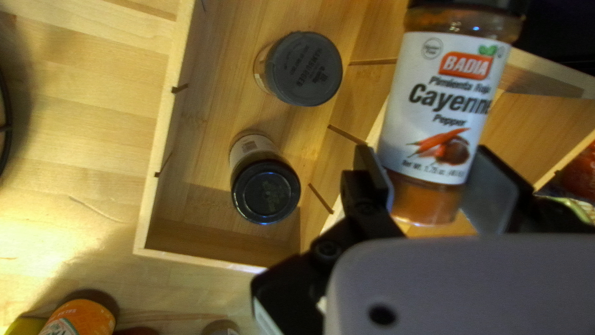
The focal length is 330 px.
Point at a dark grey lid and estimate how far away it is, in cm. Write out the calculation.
Position in the image: (304, 66)
Edges: (265, 69), (342, 69)
Apparent span = 342 − 265 = 77 px
True span ≈ 4.4 cm
Depth = focal length × true span / apparent span = 330 × 4.4 / 77 = 18.9 cm
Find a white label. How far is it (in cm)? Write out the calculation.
Position in the image: (451, 64)
Edges: (422, 179), (458, 35)
Apparent span = √((458 − 422)² + (179 − 35)²) = 148 px
True span ≈ 5.7 cm
Depth = focal length × true span / apparent span = 330 × 5.7 / 148 = 12.7 cm
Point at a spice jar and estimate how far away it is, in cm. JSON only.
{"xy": [461, 32], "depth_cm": 12.2}
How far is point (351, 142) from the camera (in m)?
0.254
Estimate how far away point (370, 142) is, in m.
0.234
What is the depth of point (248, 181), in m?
0.200
